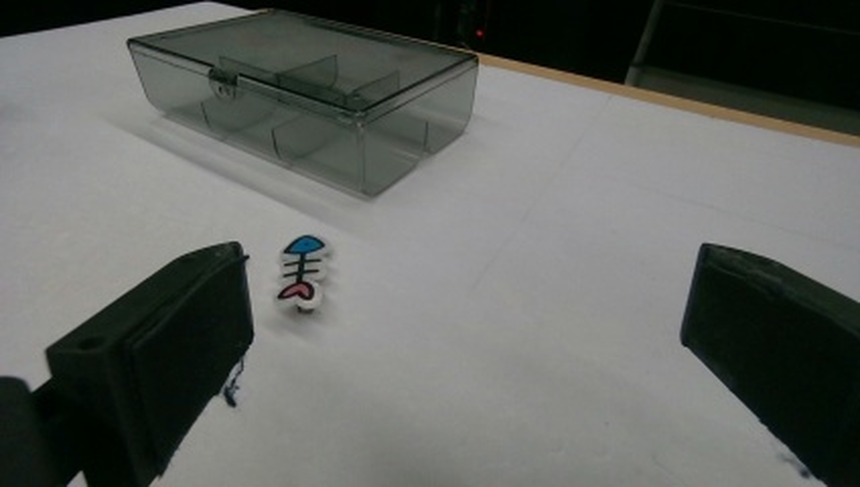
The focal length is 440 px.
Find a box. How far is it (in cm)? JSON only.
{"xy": [341, 98], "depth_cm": 20.7}
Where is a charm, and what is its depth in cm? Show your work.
Pixel: (303, 256)
Opposite edges: (284, 269), (324, 276)
Apparent size = sqrt((324 - 284)^2 + (276 - 269)^2) = 41 px
Physical size: about 1.7 cm
Depth = focal length * physical size / apparent size = 440 * 1.7 / 41 = 18.2 cm
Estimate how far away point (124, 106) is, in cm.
30.9
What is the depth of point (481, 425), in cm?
13.7
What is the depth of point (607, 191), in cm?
25.3
